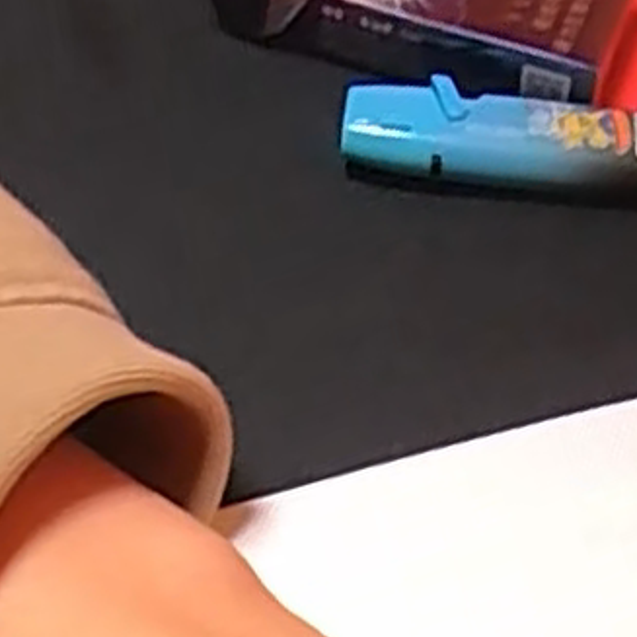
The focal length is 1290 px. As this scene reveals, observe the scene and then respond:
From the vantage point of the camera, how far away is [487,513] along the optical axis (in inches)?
10.08

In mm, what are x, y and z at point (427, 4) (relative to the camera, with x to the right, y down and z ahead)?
(27, -76, 328)

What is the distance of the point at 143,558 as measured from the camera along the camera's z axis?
0.203m

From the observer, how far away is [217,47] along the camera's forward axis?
0.350 metres

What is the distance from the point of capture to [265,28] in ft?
1.123

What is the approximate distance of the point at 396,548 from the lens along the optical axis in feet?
0.827

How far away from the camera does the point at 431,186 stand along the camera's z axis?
31.0cm

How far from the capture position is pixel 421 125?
12.22 inches

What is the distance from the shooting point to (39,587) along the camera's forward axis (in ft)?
0.644

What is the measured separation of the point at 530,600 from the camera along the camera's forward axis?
0.244 m
